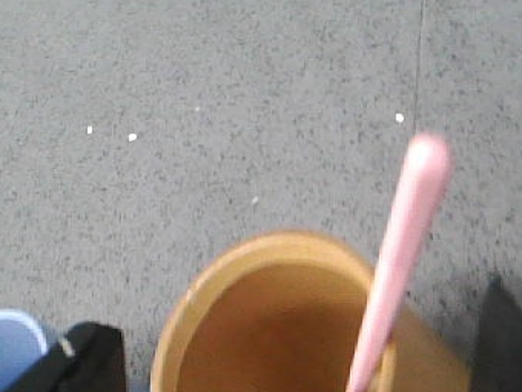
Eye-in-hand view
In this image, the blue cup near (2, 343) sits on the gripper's left.
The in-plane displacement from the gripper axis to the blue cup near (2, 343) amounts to 13.0 centimeters to the left and 12.6 centimeters down.
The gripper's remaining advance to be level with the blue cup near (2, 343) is 19.5 centimeters.
